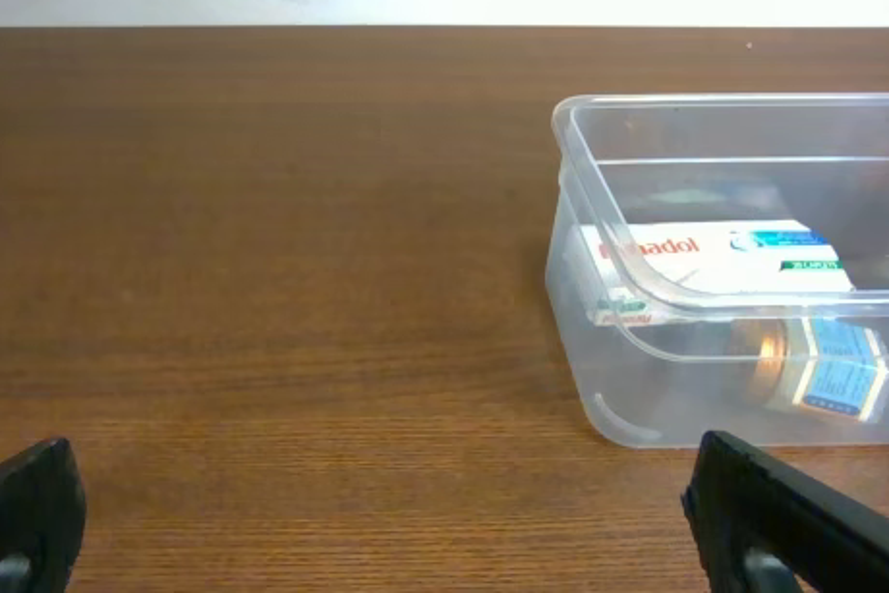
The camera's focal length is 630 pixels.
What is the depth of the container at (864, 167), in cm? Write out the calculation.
Actual size ≈ 15.7 cm
Edge pixels: (777, 95), (779, 442)
Size in pixels = √((779 − 777)² + (442 − 95)²) = 347 px
Depth = focal length × actual size / size in pixels = 630 × 15.7 / 347 = 28.5 cm
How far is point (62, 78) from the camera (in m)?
0.495
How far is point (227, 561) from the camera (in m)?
0.224
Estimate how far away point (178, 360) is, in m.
0.291
